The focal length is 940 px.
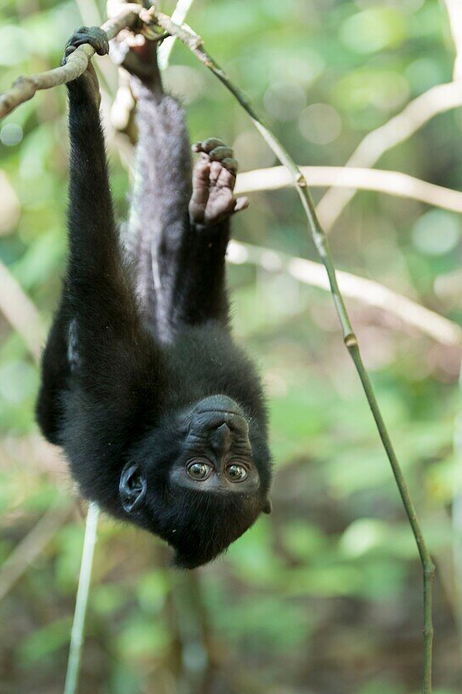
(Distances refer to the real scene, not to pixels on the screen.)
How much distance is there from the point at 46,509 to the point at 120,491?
91.1 inches

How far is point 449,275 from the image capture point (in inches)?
282

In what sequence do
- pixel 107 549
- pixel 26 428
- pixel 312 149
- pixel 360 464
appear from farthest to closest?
pixel 312 149 > pixel 107 549 > pixel 26 428 > pixel 360 464

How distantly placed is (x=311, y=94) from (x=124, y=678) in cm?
599

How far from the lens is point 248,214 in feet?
24.5

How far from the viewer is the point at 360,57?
5726mm

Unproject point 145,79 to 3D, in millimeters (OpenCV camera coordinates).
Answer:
(-331, -1035, 3681)

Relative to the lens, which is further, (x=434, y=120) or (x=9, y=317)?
(x=434, y=120)

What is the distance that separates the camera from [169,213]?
3984 mm

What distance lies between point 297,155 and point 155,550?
5.82 metres

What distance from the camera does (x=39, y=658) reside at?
7.28 meters

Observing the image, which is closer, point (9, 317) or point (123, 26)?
point (123, 26)

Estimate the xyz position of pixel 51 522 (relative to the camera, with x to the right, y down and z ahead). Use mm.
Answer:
(-977, 954, 5083)

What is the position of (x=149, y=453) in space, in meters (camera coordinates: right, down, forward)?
(-0.29, 0.38, 3.35)

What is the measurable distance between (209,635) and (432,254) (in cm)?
371

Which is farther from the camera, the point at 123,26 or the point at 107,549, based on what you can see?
the point at 107,549

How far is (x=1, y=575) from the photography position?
4861mm

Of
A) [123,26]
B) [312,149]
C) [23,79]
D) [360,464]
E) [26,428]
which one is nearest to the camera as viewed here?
[23,79]

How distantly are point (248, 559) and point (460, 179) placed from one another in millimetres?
6355

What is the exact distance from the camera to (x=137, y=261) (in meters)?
4.05

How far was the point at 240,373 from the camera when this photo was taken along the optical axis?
11.9 feet

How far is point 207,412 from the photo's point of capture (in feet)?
10.4

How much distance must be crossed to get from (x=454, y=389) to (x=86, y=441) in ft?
13.6
